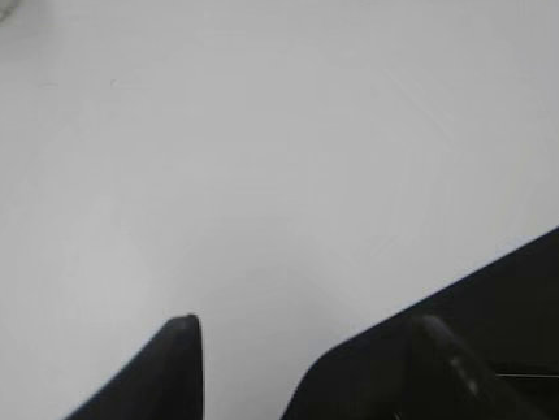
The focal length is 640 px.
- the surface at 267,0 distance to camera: 40.2 cm
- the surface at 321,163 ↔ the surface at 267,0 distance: 11.6 cm
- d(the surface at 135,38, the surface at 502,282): 85.7 cm
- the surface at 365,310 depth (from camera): 34.0 cm
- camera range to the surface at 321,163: 36.7 cm
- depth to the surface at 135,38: 38.6 cm
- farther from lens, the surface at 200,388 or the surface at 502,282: the surface at 502,282
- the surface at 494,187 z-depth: 36.9 cm
